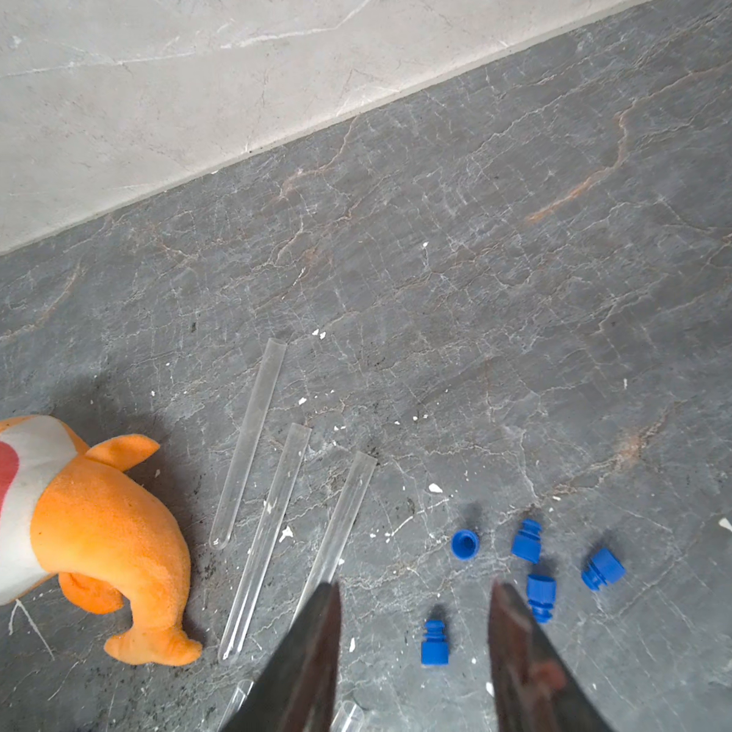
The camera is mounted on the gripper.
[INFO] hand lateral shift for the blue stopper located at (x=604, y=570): Right by 9.7 cm.
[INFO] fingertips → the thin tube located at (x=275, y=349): 27.3 cm.
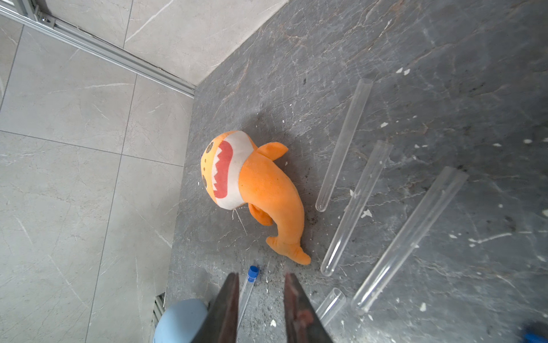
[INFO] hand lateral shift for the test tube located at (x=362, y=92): Right by 10.9 cm.
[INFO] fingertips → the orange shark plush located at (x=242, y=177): 17.3 cm.
